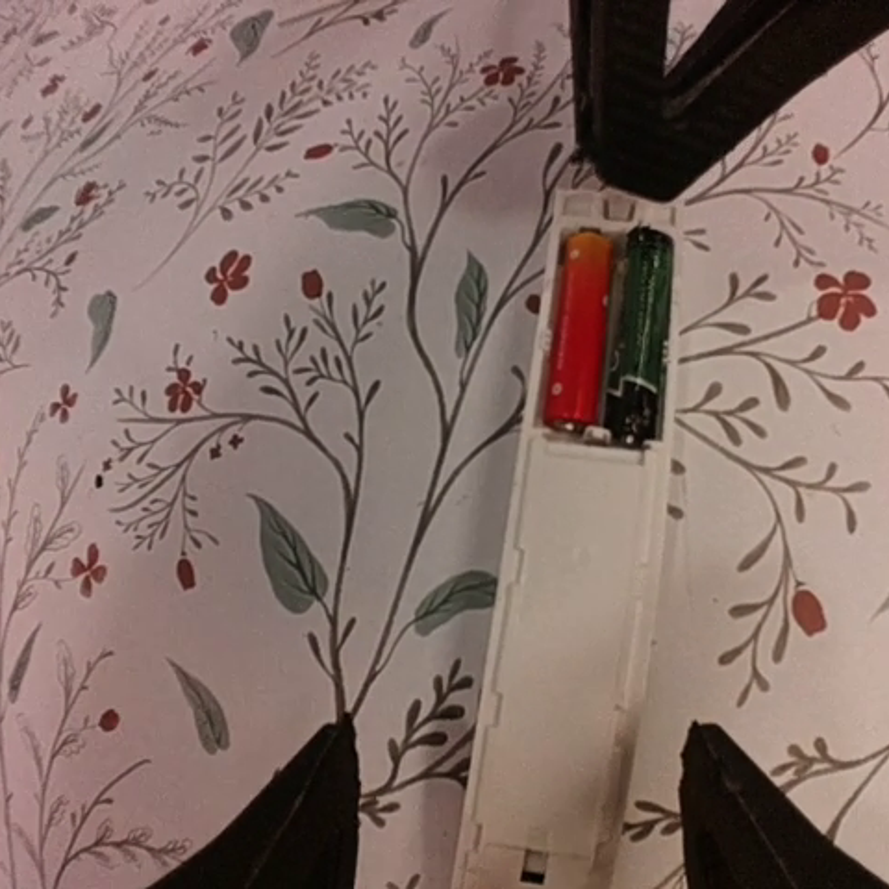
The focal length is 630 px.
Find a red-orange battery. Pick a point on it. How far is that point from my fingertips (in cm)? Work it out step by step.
Where the fingertips would meet: at (521, 755), depth ≈ 9.4 cm
Red-orange battery: at (584, 304), depth ≈ 12.5 cm
Ahead = object depth − fingertip depth = 12.5 − 9.4 = 3.1 cm
Right of the fingertips ≈ 1.3 cm
Down from the fingertips ≈ -7.8 cm
Distance = √(ahead² + right² + down²) = √(3.1² + 1.3² + (-7.8)²) = 8.5 cm
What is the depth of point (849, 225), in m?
0.149
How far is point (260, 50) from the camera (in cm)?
19.7
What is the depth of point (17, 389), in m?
0.167
